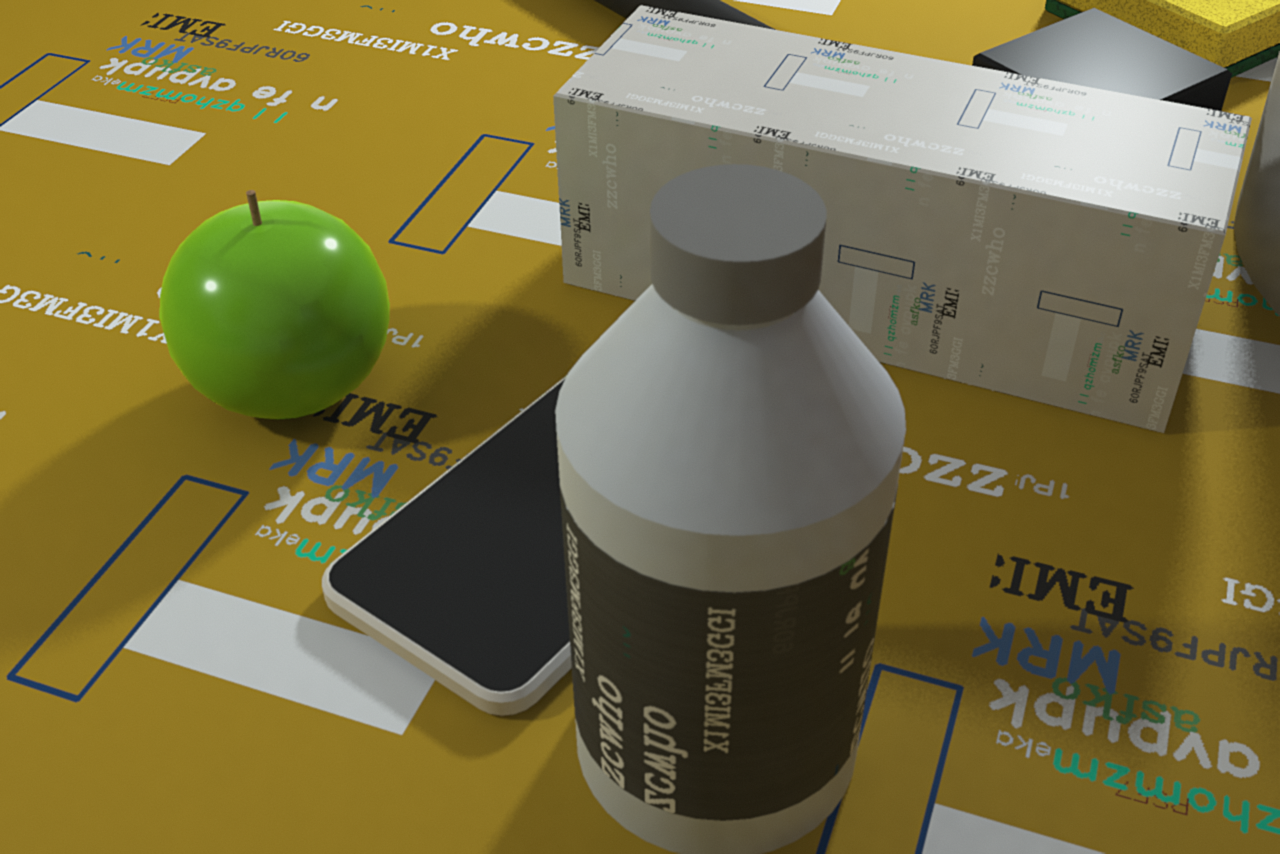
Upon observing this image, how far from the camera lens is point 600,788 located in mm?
323

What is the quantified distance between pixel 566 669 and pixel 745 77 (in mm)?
193

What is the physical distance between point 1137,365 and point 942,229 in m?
0.07

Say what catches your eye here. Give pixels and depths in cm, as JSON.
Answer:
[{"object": "box", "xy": [923, 200], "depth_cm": 40.3}]

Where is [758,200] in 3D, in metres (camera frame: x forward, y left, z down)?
(0.246, -0.020, -0.039)

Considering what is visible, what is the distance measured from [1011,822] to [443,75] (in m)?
0.39

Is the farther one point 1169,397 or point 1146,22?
point 1146,22

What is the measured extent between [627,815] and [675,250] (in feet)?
0.47

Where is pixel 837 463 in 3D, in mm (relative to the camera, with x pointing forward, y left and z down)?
(253, -35, 6)

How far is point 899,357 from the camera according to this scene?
44.1 cm

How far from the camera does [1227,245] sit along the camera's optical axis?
49.2 cm

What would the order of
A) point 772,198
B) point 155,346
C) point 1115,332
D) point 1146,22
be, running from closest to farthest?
point 772,198, point 1115,332, point 155,346, point 1146,22

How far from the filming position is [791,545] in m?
0.25

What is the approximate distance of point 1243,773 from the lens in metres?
0.33

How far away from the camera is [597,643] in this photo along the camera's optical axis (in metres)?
0.29

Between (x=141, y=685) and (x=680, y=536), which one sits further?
(x=141, y=685)

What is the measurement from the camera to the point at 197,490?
406 mm

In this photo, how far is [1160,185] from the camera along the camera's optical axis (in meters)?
0.39
